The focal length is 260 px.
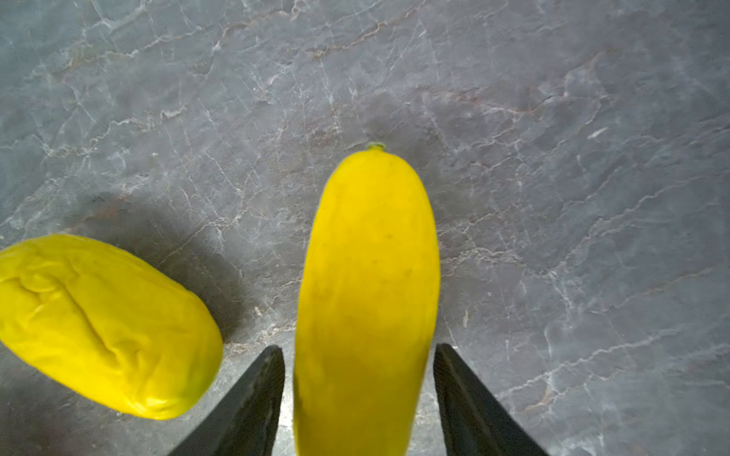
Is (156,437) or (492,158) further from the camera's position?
(156,437)

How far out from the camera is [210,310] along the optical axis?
5.54 inches

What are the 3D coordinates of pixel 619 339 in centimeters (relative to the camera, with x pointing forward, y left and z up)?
(11.5, -11.7, -5.1)

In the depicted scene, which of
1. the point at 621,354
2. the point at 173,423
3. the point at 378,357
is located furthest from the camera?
the point at 173,423

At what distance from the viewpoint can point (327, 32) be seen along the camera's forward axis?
0.135 metres

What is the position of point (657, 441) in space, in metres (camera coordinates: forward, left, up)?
(0.112, -0.131, -0.092)

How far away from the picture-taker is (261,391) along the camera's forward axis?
0.073 m

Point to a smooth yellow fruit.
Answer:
(367, 276)

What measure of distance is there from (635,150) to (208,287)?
8.67 inches

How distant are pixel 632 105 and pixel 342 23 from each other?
0.143 m

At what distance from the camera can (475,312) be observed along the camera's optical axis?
0.403ft

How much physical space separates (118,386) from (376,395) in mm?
99

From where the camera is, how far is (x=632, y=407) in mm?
113

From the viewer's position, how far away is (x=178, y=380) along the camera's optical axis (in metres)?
0.102

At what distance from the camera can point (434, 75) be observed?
12.8cm

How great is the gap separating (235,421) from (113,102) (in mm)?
185

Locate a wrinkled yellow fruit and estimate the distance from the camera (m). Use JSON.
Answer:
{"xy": [103, 328], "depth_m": 0.103}

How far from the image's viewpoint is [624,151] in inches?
4.57

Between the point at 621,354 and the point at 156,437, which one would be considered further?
the point at 156,437
